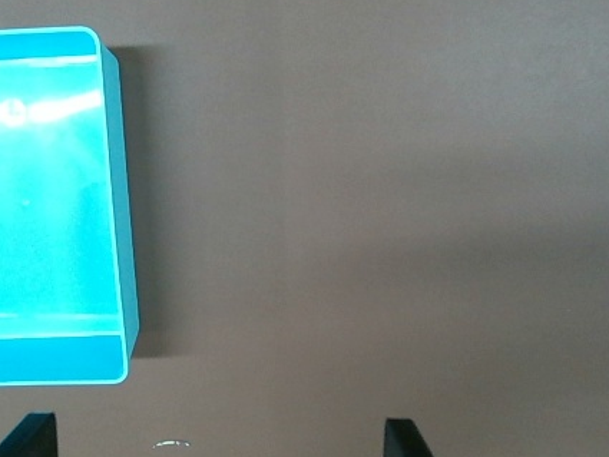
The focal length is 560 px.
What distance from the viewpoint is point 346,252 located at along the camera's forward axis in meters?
0.607

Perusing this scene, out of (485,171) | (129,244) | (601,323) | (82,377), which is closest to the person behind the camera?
(82,377)

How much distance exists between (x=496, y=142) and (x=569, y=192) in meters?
0.099

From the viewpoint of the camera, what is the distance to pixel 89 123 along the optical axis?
0.561m

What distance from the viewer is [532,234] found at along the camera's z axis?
24.54 inches

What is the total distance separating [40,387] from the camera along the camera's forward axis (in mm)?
599

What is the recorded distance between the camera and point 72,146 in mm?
562

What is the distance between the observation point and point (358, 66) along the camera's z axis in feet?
1.896

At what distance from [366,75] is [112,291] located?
354 millimetres

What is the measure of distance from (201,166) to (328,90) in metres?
0.154

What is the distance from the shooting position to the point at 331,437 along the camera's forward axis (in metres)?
0.640

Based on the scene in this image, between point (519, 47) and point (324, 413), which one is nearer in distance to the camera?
point (519, 47)

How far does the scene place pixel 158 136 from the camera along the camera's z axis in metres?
0.569

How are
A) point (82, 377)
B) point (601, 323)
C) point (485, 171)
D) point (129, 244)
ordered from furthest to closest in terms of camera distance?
point (601, 323)
point (485, 171)
point (129, 244)
point (82, 377)

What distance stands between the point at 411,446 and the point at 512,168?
0.526m

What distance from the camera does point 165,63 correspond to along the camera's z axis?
0.559 m

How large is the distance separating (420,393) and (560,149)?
30.6 cm

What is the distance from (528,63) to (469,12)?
81 mm

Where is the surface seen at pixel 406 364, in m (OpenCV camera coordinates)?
(0.114, 0.153, 0.634)

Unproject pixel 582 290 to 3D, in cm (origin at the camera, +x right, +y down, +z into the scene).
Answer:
(30.7, 6.9, 63.9)

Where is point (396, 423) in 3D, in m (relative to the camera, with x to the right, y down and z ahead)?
(0.024, 0.051, 0.147)

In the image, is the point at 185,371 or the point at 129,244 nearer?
the point at 129,244
